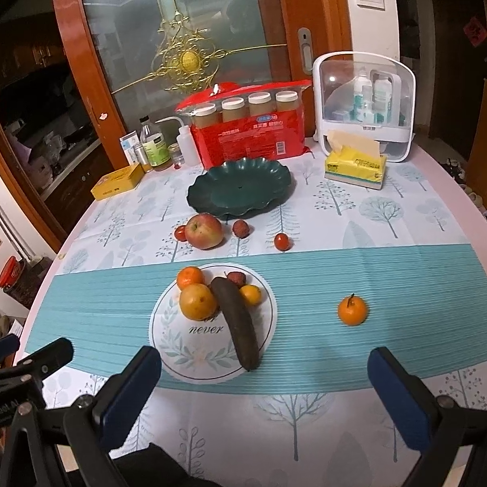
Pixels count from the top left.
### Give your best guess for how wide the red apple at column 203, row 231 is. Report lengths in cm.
Probably around 6.6 cm.

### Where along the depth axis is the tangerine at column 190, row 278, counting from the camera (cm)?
I'd say 37.2 cm.

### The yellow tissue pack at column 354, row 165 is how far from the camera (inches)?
About 19.0 in from the camera.

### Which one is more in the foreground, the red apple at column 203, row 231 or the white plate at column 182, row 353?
The white plate is nearer.

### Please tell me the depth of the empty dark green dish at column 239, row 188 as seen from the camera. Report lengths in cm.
Depth: 55.7 cm.

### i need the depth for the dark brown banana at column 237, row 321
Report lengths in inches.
Roughly 12.1 in.

